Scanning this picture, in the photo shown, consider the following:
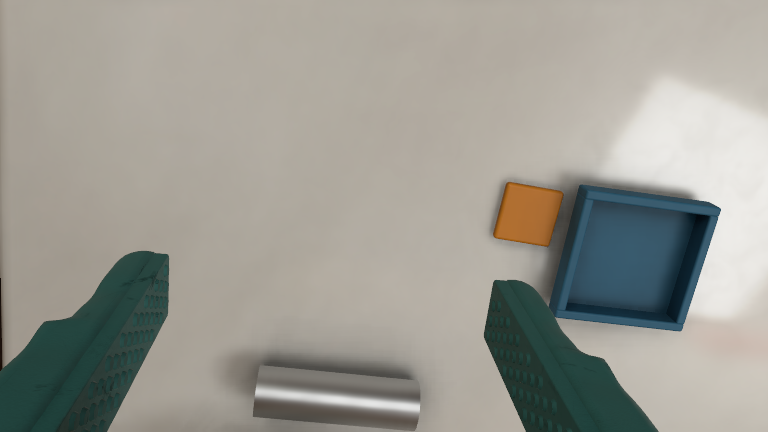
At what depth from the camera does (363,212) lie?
1.785 feet

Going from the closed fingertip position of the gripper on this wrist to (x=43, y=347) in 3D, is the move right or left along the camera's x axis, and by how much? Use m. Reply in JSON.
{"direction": "left", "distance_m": 0.046}

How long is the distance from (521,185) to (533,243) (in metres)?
0.053

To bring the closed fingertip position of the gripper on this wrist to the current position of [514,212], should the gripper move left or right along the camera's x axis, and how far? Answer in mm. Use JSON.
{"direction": "right", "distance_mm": 122}

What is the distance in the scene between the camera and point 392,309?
57.4 centimetres

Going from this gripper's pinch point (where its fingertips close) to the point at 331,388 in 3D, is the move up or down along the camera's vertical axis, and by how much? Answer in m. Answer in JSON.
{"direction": "down", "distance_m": 0.126}

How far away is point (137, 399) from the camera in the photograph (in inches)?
22.98

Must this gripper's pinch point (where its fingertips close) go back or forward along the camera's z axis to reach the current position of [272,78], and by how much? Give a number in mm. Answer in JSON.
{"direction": "forward", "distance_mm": 339}

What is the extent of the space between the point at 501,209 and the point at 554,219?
0.046m

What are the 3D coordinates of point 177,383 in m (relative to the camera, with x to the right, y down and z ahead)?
(-0.184, 0.149, 0.582)

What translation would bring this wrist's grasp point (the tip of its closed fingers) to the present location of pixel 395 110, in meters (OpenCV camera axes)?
(0.022, -0.105, 0.353)

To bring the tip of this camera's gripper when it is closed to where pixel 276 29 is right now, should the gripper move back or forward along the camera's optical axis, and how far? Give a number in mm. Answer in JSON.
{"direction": "forward", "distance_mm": 328}

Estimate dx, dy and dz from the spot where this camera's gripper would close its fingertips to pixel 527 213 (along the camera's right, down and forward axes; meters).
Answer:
(0.133, -0.023, 0.379)

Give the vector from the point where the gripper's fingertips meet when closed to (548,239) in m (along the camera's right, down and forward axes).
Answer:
(0.153, -0.001, 0.388)

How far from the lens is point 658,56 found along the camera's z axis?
52.1 centimetres

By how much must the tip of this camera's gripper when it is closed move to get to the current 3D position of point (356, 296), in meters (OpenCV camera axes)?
(-0.011, 0.049, 0.401)

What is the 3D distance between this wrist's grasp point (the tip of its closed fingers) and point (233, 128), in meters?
0.375

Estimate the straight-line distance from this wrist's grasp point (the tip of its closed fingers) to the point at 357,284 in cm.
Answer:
39.9

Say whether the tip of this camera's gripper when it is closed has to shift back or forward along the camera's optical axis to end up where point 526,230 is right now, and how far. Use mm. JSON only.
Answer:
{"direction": "forward", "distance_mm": 384}

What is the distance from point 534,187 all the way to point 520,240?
0.154 ft
